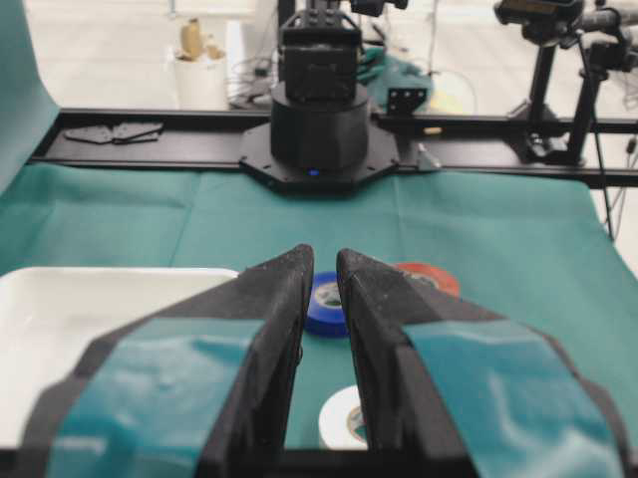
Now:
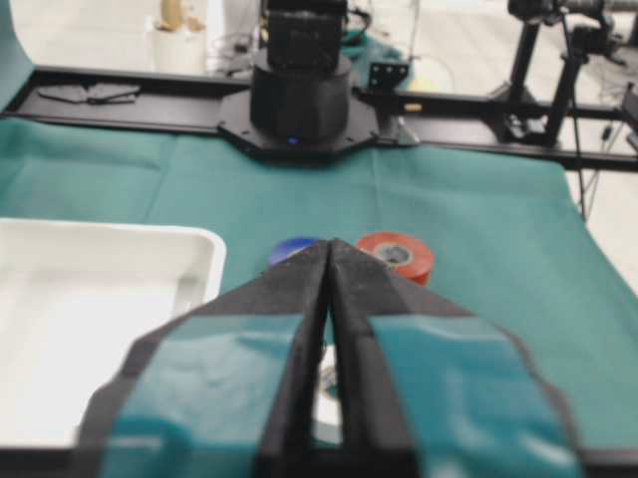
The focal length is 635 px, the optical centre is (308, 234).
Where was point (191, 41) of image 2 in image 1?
[212, 69]
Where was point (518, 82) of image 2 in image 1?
[538, 99]
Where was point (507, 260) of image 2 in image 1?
[535, 286]
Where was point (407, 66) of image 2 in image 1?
[425, 88]
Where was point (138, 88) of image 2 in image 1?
[161, 125]
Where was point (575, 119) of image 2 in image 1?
[597, 134]
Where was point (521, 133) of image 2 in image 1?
[544, 152]
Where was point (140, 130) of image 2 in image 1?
[164, 169]
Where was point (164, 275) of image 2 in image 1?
hidden
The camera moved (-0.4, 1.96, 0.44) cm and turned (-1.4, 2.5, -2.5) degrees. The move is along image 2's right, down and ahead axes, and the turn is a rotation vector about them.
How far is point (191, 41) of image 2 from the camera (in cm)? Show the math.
Same point in image 1: (212, 69)
Lens distortion: small
Without the rotation = (212, 69) rotated by (1.4, -2.5, 2.5) degrees = (190, 46)
Disparity in y = 46 - 41 = 5 px, too small to triangulate
Estimated depth ~ 242.8 cm
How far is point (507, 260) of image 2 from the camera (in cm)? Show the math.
Same point in image 1: (535, 286)
Lens distortion: small
Without the rotation = (535, 286) rotated by (1.4, -2.5, 2.5) degrees = (502, 279)
Disparity in y = 279 - 260 = 19 px
Pixels from centre = 279 - 234 = 45 px
Depth = (focal length * move down - pixels from centre * move ahead) / disparity = (635 * 1.96 - 45 * 0.44) / 19 = (1244.6 - 19.8) / 19 = 1224.8 / 19 = 64.5 cm
